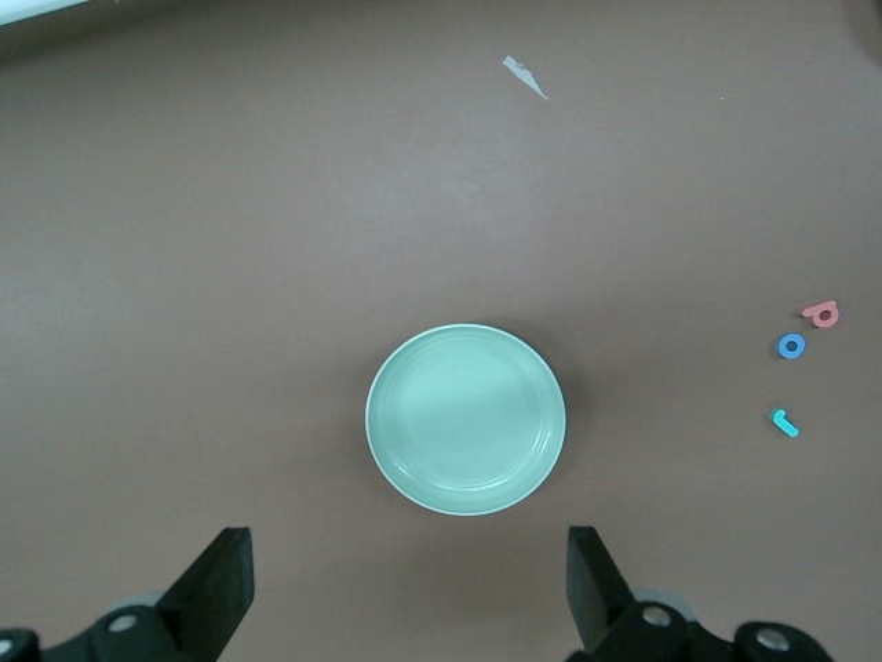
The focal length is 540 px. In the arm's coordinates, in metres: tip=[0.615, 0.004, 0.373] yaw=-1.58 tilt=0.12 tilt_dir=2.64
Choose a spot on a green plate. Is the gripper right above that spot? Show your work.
Green plate: pixel (463, 414)
Spot straight below the gripper: (454, 331)
Offset right in the picture ≈ 0.007 m
Offset up in the picture ≈ -0.090 m
Picture right, in the arm's axes = (cos(yaw), sin(yaw)) = (cos(-1.58), sin(-1.58)) = (-0.009, -1.000)
Picture up, in the arm's axes = (-sin(yaw), cos(yaw)) = (1.000, -0.009)
Move = offset right × picture right + offset up × picture up = 0.007 × (-0.009, -1.000) + (-0.090) × (1.000, -0.009) = (-0.090, -0.006) m
New position = tip + move = (0.615, 0.004) + (-0.090, -0.006) = (0.525, -0.002) m
Distance to move = √((-0.090)² + (-0.006)²) = 0.090 m
Lined up (within 0.02 m)? 0.090 ≥ 0.02, so no
